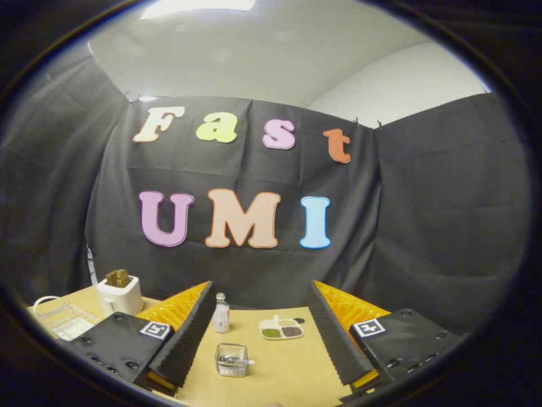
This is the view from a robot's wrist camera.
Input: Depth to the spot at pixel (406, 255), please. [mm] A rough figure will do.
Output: around 780 mm
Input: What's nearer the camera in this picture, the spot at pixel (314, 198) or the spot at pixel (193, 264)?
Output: the spot at pixel (193, 264)
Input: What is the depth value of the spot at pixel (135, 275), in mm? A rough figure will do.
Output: around 735 mm
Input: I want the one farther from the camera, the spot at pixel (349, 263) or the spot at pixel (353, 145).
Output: the spot at pixel (353, 145)
